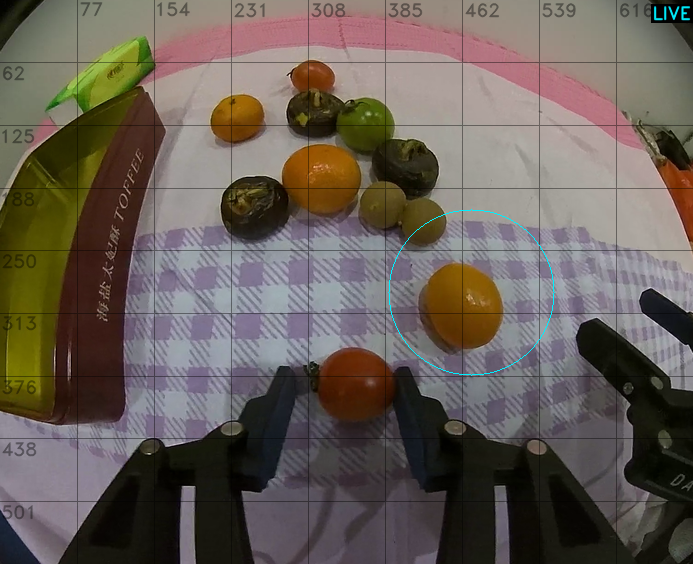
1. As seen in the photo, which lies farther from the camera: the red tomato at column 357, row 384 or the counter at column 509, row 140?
the counter
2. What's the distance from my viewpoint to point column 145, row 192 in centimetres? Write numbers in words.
sixteen centimetres
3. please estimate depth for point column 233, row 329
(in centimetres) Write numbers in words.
thirteen centimetres
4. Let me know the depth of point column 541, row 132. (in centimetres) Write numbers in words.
twenty-one centimetres
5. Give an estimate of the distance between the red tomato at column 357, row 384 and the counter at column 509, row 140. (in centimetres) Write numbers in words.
twenty-three centimetres
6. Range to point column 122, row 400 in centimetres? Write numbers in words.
eleven centimetres
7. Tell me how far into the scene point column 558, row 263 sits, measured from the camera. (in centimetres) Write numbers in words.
sixteen centimetres
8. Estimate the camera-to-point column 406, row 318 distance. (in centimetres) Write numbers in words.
fourteen centimetres
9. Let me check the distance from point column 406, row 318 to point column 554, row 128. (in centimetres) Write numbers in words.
twenty-nine centimetres
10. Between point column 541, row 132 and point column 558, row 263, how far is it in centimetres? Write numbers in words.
sixteen centimetres
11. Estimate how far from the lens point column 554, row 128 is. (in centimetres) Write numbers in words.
twenty-two centimetres
